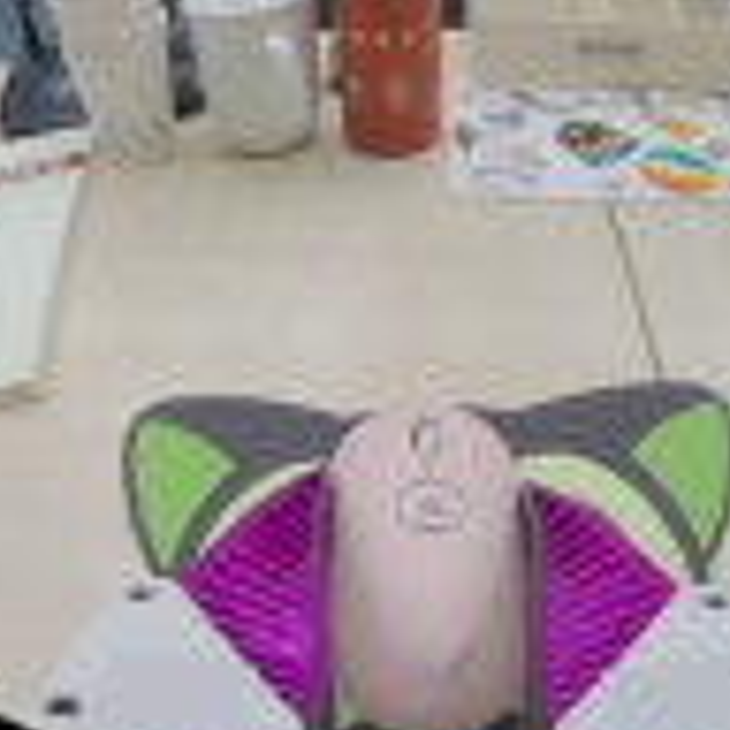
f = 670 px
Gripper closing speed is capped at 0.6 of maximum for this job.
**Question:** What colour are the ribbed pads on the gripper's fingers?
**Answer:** Bright purple-magenta

**Question:** Camera-to-light table at [718, 338] range? I need it in metres.
**Answer:** 0.287

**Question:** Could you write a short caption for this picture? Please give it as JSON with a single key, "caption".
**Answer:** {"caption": "A gripper holds a pale pink computer mouse above a light table, with containers and a sticker-like sheet in the background."}

**Question:** What distance separates the pale pink computer mouse at [422, 551] from the camera? I need it in metres.
**Answer:** 0.137

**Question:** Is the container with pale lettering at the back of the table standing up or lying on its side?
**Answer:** It is standing upright.

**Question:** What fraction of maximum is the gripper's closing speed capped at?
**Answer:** The closing speed is capped at 0.6 of maximum.

**Question:** Estimate the camera's range to the spot at [254, 49]. I need it in metres.
**Answer:** 0.347

